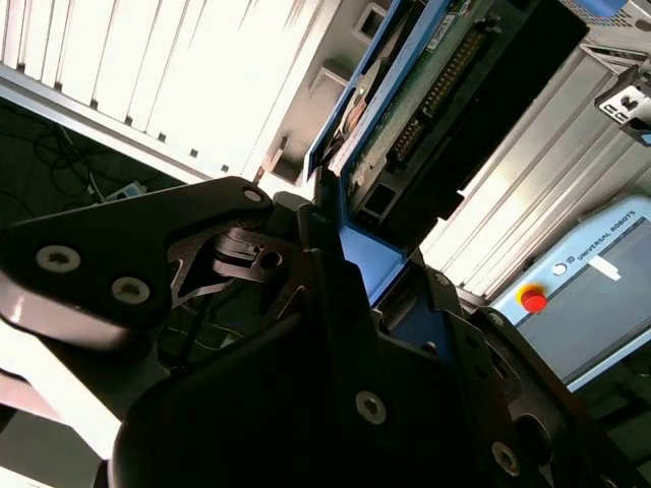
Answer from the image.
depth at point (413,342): 0.112 m
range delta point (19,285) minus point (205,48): -0.356 m
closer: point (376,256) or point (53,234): Point (53,234)
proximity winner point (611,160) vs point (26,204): Point (611,160)
